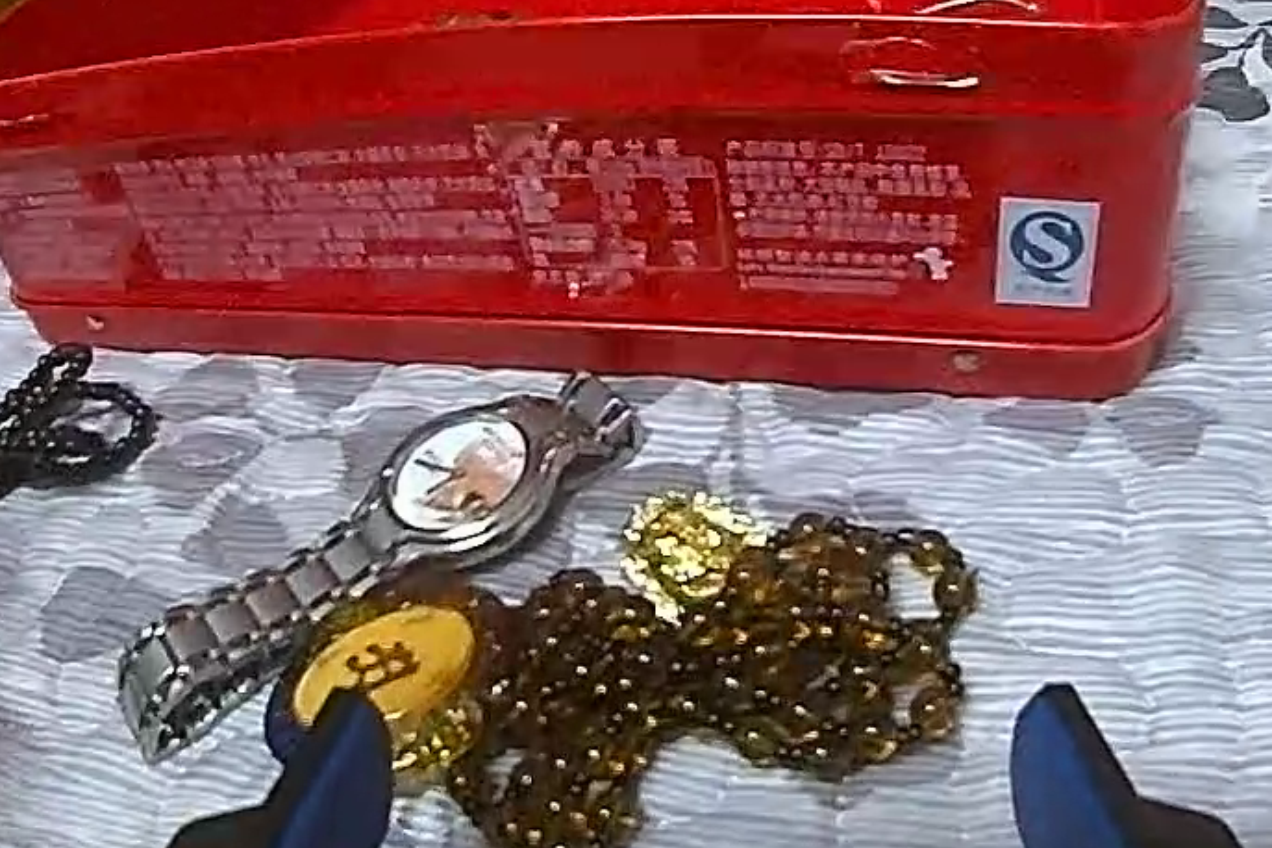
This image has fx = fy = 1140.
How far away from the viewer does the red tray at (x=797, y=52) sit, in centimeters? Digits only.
14.8
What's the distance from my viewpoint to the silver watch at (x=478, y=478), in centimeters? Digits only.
17.4
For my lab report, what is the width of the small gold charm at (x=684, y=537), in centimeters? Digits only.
1.8
